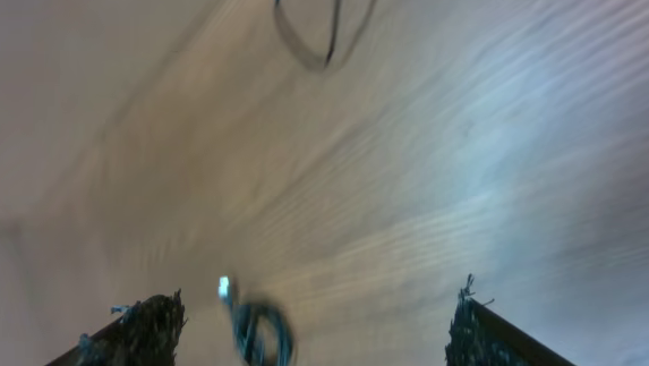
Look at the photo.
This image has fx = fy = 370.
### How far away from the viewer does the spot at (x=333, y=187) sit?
16.7 in

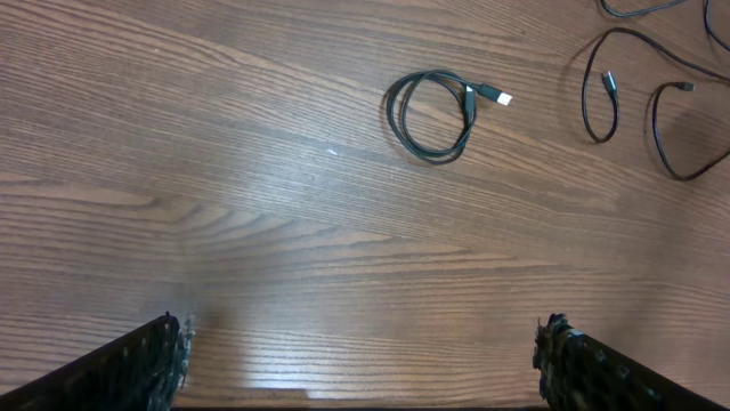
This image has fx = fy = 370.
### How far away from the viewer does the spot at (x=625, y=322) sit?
22.4 in

